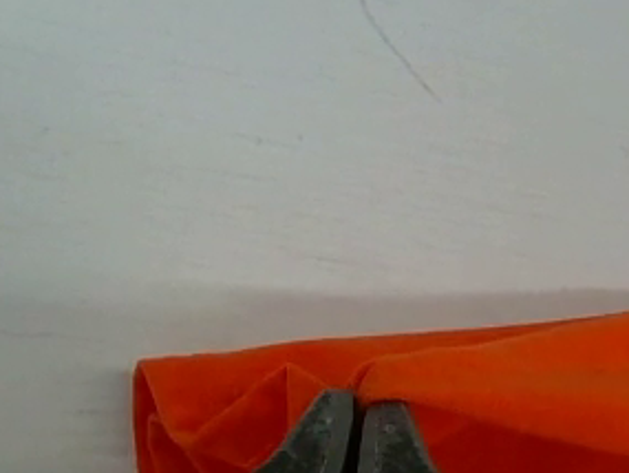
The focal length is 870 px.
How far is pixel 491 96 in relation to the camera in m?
0.259

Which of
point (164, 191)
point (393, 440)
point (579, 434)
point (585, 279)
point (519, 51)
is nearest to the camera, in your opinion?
point (393, 440)

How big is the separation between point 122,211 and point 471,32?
0.393ft

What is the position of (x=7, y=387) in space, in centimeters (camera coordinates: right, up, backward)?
(-6.7, -3.4, -19.5)

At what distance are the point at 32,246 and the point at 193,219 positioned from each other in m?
0.038

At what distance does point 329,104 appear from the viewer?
0.243m

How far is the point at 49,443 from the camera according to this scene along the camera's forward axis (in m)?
0.193

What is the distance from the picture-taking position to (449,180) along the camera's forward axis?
0.245 meters

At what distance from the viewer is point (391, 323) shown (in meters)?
0.224

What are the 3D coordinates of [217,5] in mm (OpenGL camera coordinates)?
(-26, 62, -245)

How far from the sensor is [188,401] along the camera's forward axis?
7.67 inches

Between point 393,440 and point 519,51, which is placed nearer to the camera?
point 393,440

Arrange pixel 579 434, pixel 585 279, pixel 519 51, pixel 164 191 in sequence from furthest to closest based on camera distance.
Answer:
1. pixel 519 51
2. pixel 585 279
3. pixel 164 191
4. pixel 579 434

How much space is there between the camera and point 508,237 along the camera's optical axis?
24.3cm

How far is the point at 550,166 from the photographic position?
0.256 meters

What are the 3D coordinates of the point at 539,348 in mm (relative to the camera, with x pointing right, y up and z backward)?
(58, -29, -217)

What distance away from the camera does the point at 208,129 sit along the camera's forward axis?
231mm

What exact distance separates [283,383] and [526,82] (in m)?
0.128

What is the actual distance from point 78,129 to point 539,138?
130 mm

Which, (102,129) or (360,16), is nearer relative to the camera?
(102,129)

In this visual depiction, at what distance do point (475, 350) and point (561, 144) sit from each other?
82 millimetres

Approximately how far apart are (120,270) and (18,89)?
0.052 m

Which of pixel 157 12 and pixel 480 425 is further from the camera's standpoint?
pixel 157 12
